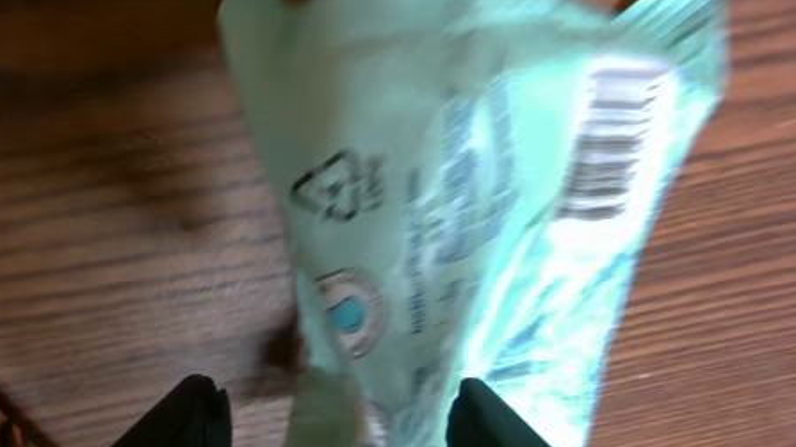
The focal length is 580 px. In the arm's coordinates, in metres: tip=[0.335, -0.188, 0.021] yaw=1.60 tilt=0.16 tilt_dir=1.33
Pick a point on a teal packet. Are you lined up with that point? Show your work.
Teal packet: pixel (478, 113)
Where the gripper would land: (301, 296)
Offset right in the picture ~ 0.027 m
Offset up in the picture ~ 0.043 m
Picture right, in the arm's axes = (cos(yaw), sin(yaw)) = (cos(1.60), sin(1.60)) = (-0.029, 1.000)
Picture up, in the arm's axes = (-sin(yaw), cos(yaw)) = (-1.000, -0.029)
Move = offset right * picture right + offset up * picture up = 0.027 * (-0.029, 1.000) + 0.043 * (-1.000, -0.029) = (-0.044, 0.026) m
New position = tip + move = (0.335, -0.188) + (-0.044, 0.026) = (0.291, -0.162) m
Length of the move = sqrt((-0.044)**2 + 0.026**2) = 0.051 m
Lined up (within 0.02 m)? 0.051 >= 0.02, so no
